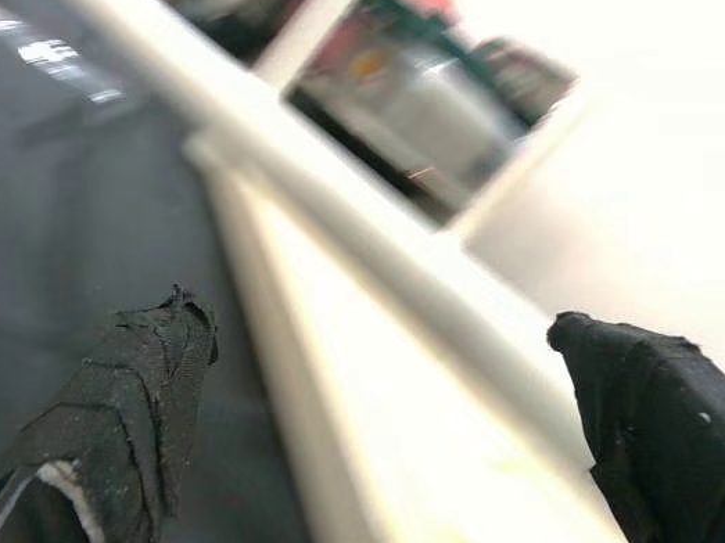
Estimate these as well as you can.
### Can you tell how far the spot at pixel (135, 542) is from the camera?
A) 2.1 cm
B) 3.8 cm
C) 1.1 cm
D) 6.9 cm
D)

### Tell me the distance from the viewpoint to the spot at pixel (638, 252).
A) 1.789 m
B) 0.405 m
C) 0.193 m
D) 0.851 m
D)

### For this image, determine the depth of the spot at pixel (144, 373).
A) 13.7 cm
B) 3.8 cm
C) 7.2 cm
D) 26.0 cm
C)

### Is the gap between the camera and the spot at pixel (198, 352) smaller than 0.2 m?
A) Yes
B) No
A)

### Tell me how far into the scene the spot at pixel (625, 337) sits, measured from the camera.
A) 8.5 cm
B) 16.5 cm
A)

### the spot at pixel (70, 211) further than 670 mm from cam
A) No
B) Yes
A)

